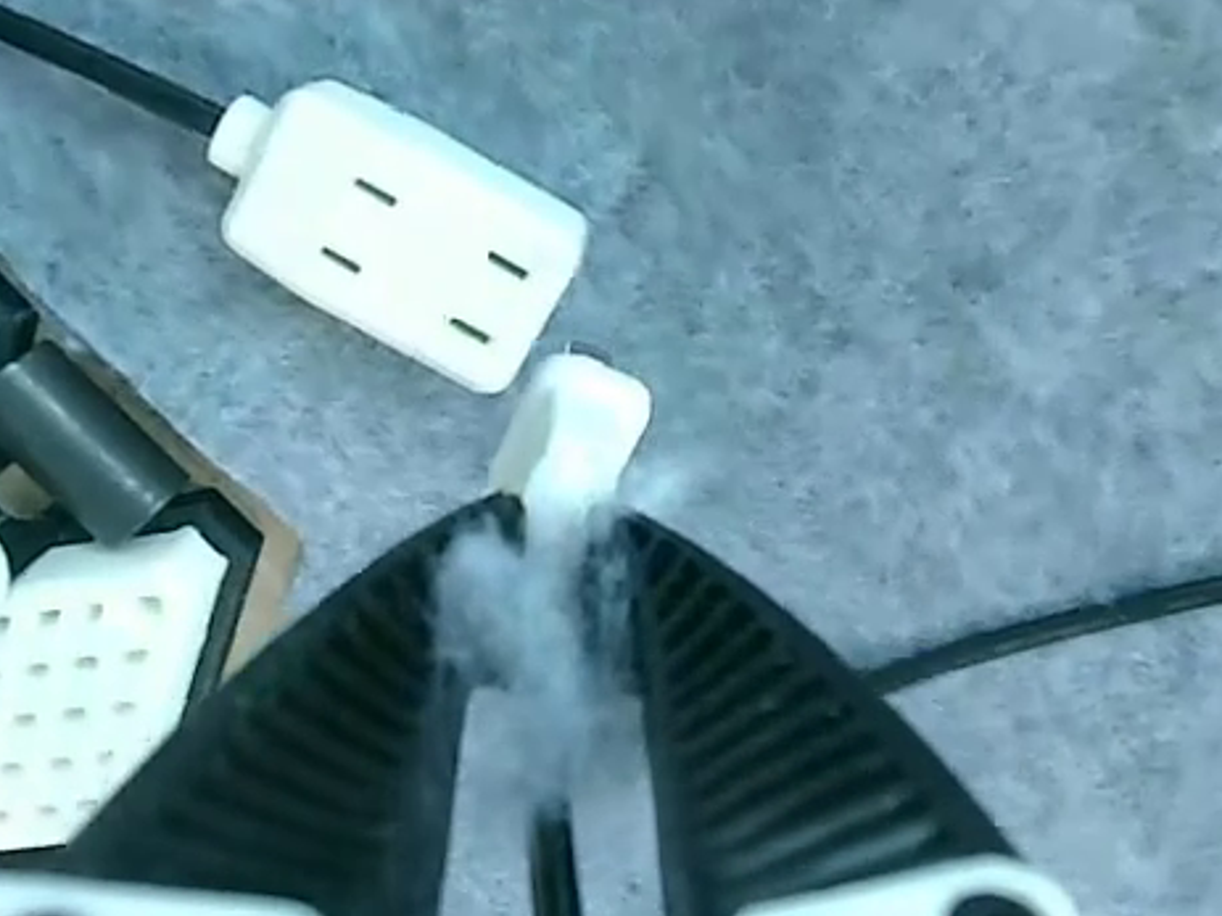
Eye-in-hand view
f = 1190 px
From the image, the width of the white outlet is estimated at 3.2 cm.
The estimated depth of the white plug from the camera is 12.6 cm.
The actual length of the white outlet is close to 5.7 cm.
The estimated depth of the white outlet from the camera is 17.4 cm.
